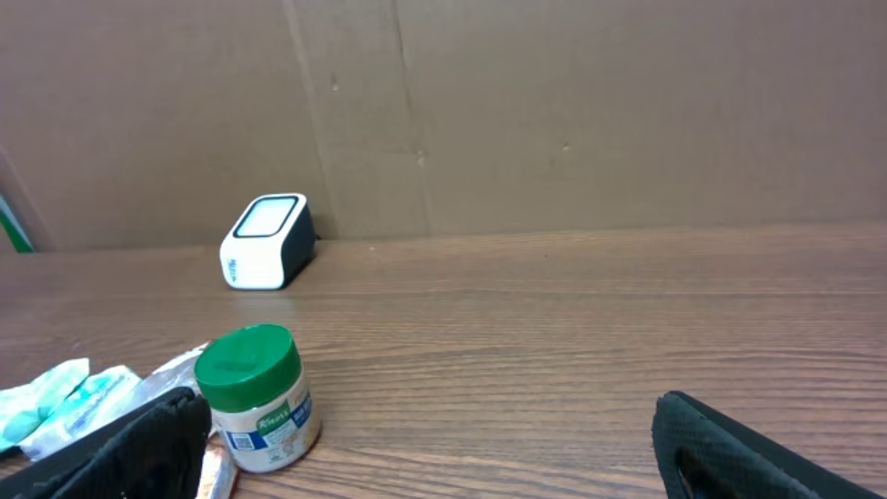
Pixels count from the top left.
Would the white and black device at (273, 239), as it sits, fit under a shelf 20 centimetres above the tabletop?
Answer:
yep
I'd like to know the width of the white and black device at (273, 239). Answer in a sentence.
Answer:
The width across the white and black device at (273, 239) works out to 11.5 centimetres.
